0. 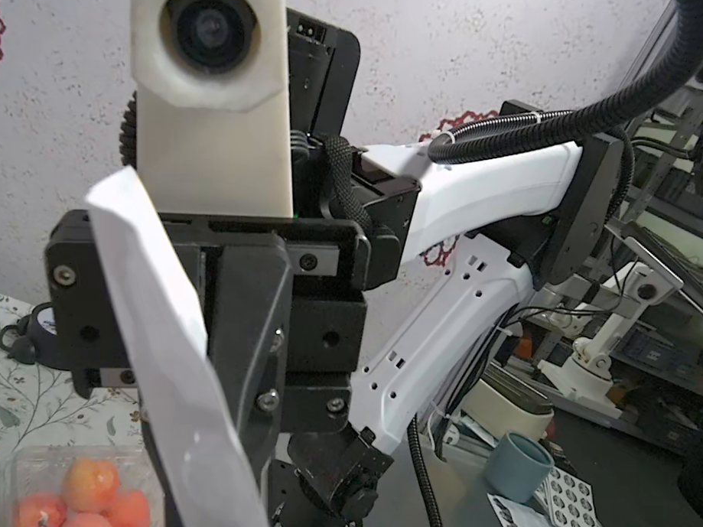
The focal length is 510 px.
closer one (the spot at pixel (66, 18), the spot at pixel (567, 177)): spot at pixel (567, 177)
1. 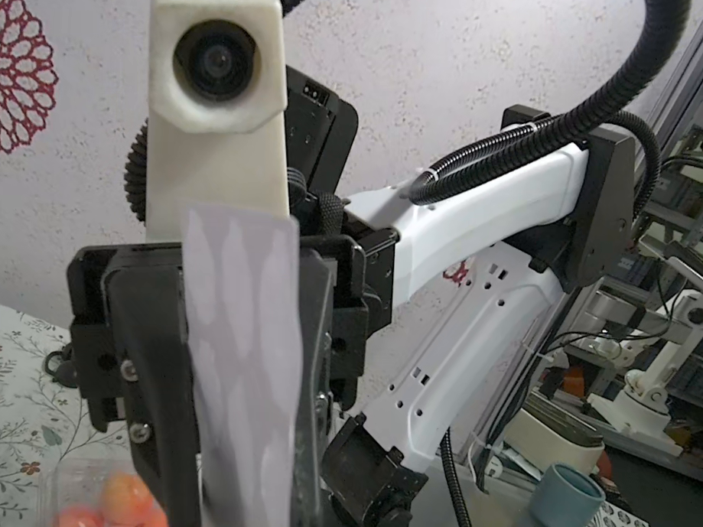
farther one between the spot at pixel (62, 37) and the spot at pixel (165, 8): spot at pixel (62, 37)
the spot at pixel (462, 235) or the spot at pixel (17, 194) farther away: spot at pixel (17, 194)
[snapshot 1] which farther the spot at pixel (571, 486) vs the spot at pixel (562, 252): spot at pixel (571, 486)
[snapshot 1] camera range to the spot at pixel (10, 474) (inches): 16.4
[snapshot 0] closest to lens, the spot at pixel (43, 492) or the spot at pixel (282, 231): spot at pixel (282, 231)
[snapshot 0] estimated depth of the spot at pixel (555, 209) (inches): 16.6
